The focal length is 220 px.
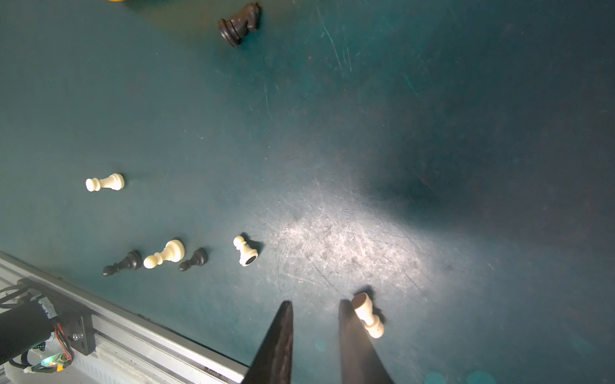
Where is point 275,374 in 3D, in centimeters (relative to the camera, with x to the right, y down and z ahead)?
(-0.9, 4.6, 6.1)

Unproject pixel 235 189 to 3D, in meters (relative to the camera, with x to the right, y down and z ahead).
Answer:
(-0.065, -0.003, 0.201)

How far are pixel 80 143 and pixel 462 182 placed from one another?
0.41 m

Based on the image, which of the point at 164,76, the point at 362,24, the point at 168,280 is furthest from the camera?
the point at 168,280

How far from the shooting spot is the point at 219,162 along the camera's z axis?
20.3cm

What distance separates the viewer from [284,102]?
171 millimetres

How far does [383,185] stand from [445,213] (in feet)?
0.13

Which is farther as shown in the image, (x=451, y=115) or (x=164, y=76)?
(x=164, y=76)

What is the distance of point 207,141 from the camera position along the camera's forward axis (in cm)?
20.5

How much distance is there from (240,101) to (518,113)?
0.18m

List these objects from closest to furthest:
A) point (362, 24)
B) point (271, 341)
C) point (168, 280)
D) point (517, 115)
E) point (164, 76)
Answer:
point (271, 341) → point (517, 115) → point (362, 24) → point (164, 76) → point (168, 280)

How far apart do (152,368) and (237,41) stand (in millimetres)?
373

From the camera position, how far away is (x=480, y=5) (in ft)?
0.40

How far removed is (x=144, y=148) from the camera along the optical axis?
23.7 cm

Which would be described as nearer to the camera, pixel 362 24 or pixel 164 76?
pixel 362 24

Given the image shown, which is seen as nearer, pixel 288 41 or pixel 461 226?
pixel 461 226

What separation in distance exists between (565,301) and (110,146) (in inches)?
16.16

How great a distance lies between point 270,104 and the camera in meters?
0.18

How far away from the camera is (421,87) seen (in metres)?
0.14

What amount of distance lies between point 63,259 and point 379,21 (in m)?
0.50

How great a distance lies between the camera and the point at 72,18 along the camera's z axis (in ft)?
0.82

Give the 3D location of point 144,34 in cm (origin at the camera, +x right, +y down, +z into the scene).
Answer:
(-15.6, -14.1, 21.3)

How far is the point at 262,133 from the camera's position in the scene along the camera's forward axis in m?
0.18
